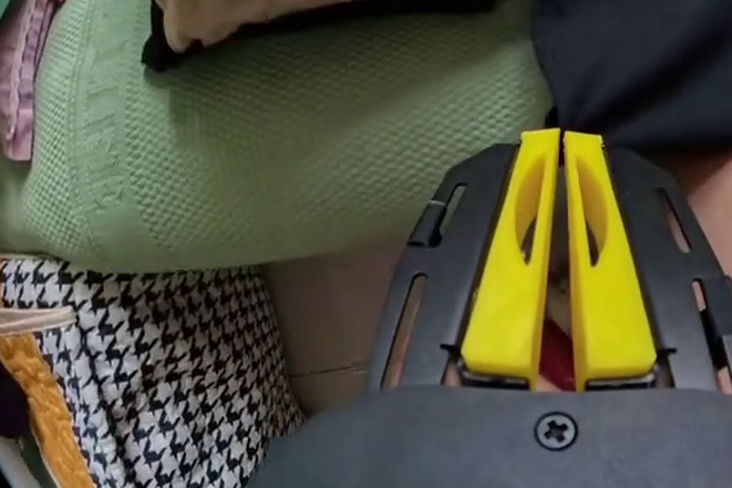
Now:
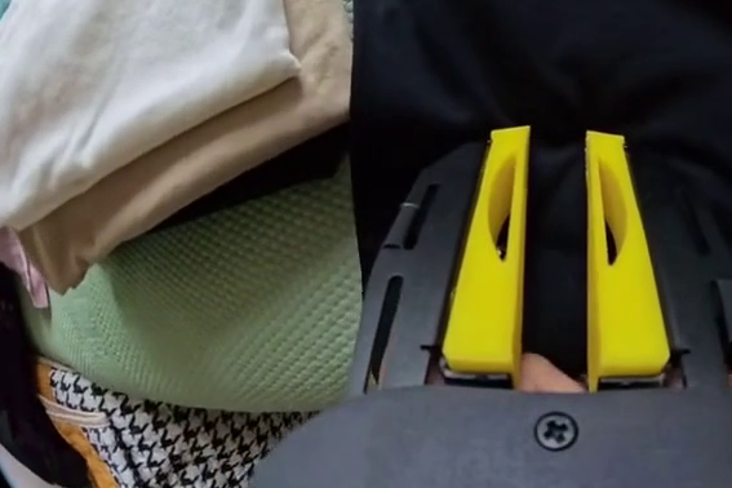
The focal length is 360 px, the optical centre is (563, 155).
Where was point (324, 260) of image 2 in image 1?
[473, 66]
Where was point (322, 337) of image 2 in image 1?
[456, 125]
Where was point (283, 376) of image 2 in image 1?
[400, 169]
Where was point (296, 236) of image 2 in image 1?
[451, 48]
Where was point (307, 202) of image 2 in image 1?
[464, 27]
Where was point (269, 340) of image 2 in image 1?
[401, 130]
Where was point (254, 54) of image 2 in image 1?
out of view
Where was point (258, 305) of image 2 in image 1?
[402, 98]
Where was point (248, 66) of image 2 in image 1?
out of view
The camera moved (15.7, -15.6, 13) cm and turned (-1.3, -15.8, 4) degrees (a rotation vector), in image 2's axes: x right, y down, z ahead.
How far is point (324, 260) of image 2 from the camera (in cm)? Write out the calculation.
Same point in image 1: (473, 66)
Lens distortion: too large to triangulate
Depth ≈ 20.1 cm
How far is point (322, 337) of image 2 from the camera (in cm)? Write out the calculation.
Same point in image 1: (456, 125)
Lens distortion: too large to triangulate
Depth ≈ 19.7 cm
